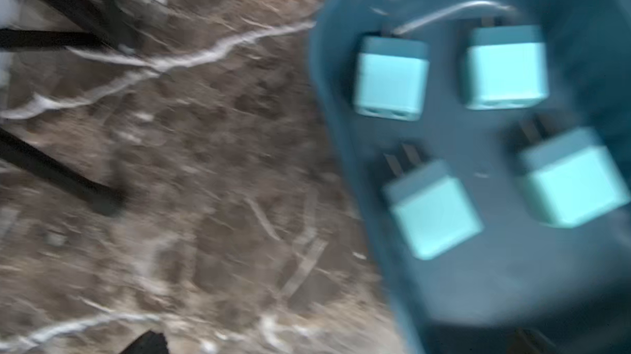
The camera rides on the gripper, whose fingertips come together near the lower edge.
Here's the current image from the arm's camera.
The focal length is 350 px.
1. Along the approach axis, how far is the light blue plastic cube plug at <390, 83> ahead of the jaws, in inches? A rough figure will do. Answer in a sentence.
Depth-wise, along the approach, the light blue plastic cube plug at <390, 83> lies in front of the fingers by 6 in.
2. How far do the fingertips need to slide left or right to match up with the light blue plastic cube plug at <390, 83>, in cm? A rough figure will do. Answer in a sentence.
To be in line with the light blue plastic cube plug at <390, 83>, the fingertips should slide 4 cm to the right.
